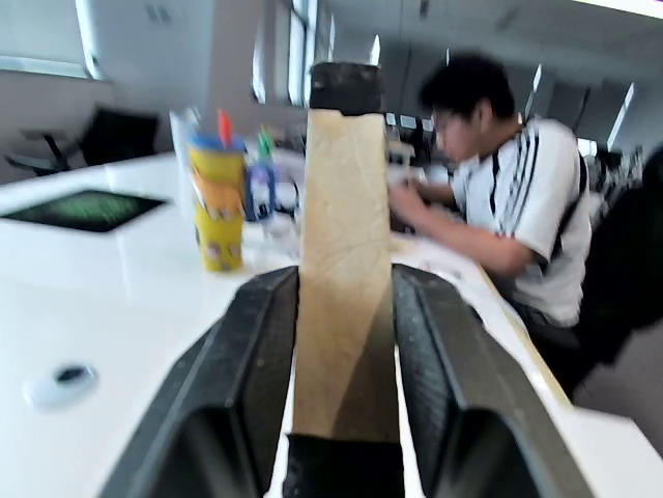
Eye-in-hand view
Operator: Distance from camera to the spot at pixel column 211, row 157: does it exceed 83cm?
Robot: No.
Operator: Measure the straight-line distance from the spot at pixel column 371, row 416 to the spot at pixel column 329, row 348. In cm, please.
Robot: Approx. 2.0cm.
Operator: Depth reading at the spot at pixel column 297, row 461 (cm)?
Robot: Approx. 7.9cm.
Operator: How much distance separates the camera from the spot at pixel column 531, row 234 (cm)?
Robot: Approx. 72.9cm.
